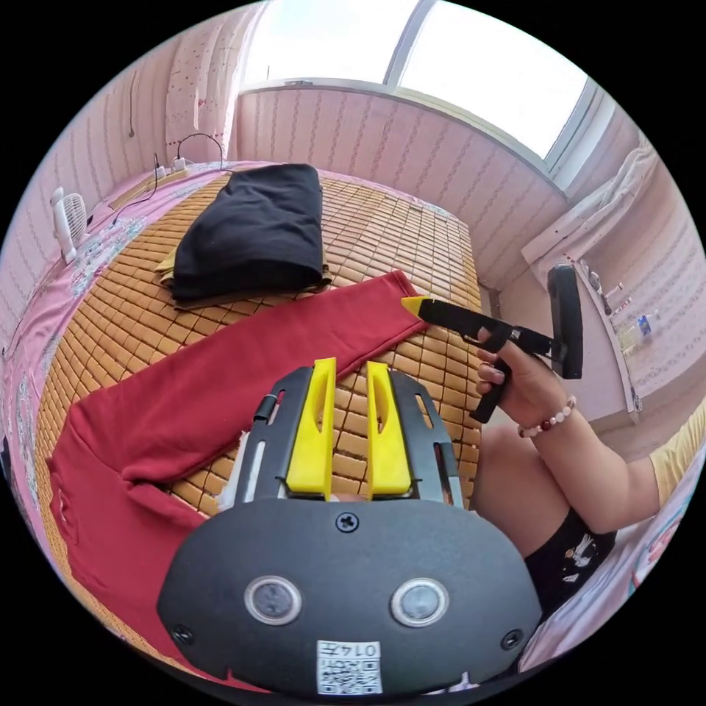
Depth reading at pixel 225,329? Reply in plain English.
The depth is 214 millimeters.
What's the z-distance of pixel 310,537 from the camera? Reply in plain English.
40 millimeters.
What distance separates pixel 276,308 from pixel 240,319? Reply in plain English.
approx 48 millimeters
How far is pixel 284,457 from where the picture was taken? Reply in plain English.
About 66 millimeters from the camera.
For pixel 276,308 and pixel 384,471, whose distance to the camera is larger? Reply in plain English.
pixel 276,308
